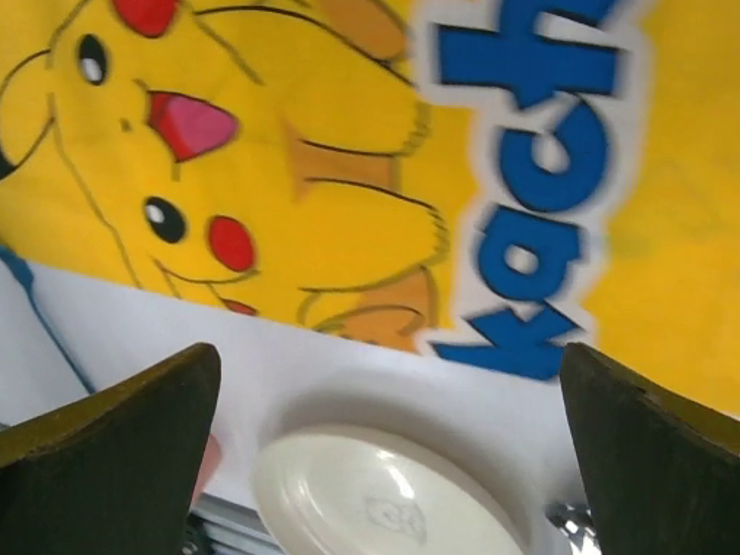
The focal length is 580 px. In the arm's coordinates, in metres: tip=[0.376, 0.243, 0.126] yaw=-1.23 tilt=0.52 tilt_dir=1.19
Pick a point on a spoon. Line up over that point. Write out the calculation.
Spoon: pixel (570, 517)
Spot straight below the gripper: (496, 200)
Error right in the picture ≈ 0.058 m
Error up in the picture ≈ -0.175 m
Picture right, in the arm's axes = (cos(yaw), sin(yaw)) = (cos(-1.23), sin(-1.23)) = (0.334, -0.942)
Picture up, in the arm's axes = (-sin(yaw), cos(yaw)) = (0.942, 0.334)
Move = error right × picture right + error up × picture up = 0.058 × (0.334, -0.942) + (-0.175) × (0.942, 0.334) = (-0.145, -0.113) m
New position = tip + move = (0.376, 0.243) + (-0.145, -0.113) = (0.231, 0.130) m
Length of the move = √((-0.145)² + (-0.113)²) = 0.184 m
Lined up to begin with (within 0.02 m)? 0.184 ≥ 0.02, so no
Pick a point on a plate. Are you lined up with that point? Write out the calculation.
Plate: pixel (375, 514)
Spot straight below the gripper: (496, 200)
Error right in the picture ≈ -0.065 m
Error up in the picture ≈ -0.253 m
Picture right, in the arm's axes = (cos(yaw), sin(yaw)) = (cos(-1.23), sin(-1.23)) = (0.334, -0.942)
Picture up, in the arm's axes = (-sin(yaw), cos(yaw)) = (0.942, 0.334)
Move = error right × picture right + error up × picture up = -0.065 × (0.334, -0.942) + (-0.253) × (0.942, 0.334) = (-0.260, -0.023) m
New position = tip + move = (0.376, 0.243) + (-0.260, -0.023) = (0.116, 0.220) m
Length of the move = √((-0.260)² + (-0.023)²) = 0.261 m
Lined up (within 0.02 m)? 0.261 ≥ 0.02, so no
